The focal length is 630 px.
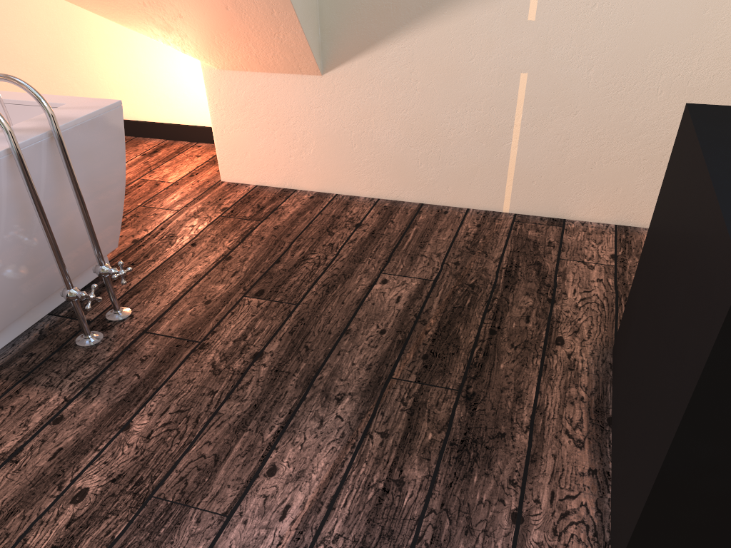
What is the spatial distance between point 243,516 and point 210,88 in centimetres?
213

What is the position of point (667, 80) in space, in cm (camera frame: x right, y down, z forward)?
(112, -81, 235)

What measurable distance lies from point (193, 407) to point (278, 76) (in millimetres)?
1648

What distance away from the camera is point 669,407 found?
110 cm

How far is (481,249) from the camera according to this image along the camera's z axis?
2.56 m

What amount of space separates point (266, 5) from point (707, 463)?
2168 mm

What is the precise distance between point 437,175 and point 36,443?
1917 millimetres

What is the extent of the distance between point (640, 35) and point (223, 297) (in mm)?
1785

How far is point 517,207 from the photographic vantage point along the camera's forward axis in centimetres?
282

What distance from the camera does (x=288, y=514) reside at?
1.50 m

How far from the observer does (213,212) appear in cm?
290

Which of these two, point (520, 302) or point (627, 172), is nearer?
point (520, 302)

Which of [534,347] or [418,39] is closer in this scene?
[534,347]

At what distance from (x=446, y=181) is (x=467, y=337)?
1.04 meters

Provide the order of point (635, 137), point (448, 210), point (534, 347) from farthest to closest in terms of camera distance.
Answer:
point (448, 210) → point (635, 137) → point (534, 347)

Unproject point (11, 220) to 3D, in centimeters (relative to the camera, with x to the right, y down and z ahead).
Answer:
(-100, -22, 178)

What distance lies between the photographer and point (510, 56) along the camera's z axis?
97.3 inches

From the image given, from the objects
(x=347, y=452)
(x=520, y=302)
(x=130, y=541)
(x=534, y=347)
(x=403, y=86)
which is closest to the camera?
(x=130, y=541)

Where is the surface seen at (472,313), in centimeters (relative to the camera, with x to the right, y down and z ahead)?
(37, 5, 217)

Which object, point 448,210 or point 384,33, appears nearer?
point 384,33

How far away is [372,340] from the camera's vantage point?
205cm

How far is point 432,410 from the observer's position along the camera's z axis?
1.77 meters

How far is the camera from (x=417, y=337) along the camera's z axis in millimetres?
2059
